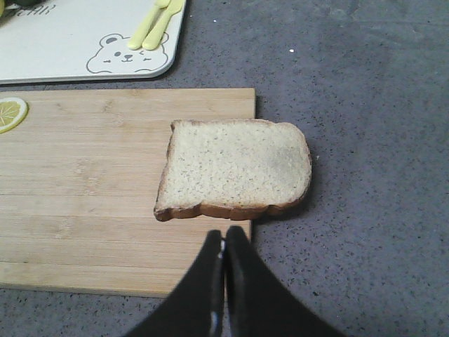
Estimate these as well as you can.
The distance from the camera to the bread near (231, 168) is 32.0 cm.
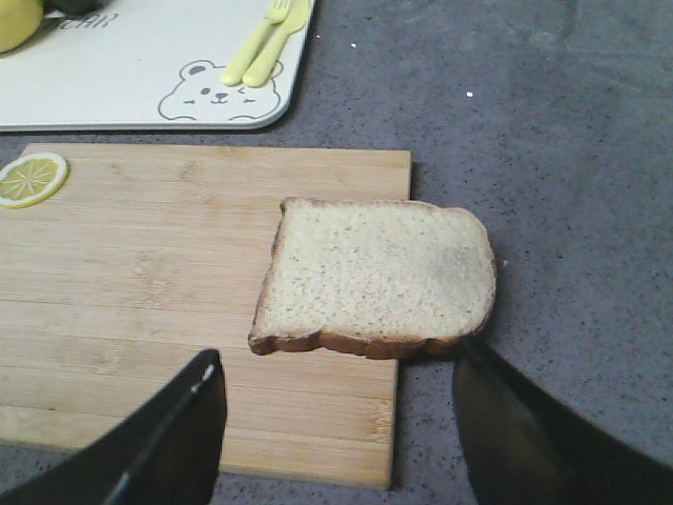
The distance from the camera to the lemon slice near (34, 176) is 41.0 cm.
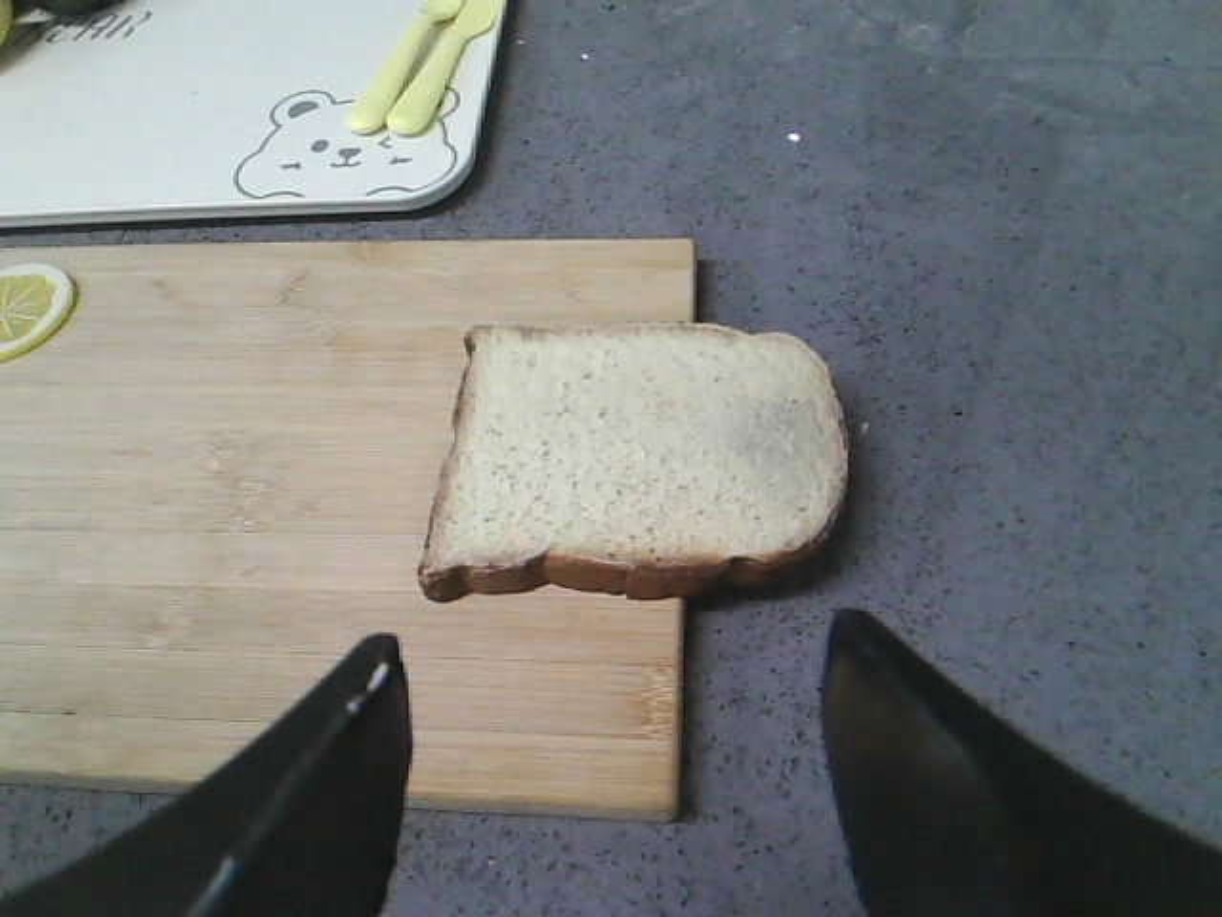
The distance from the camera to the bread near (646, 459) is 31.9 cm.
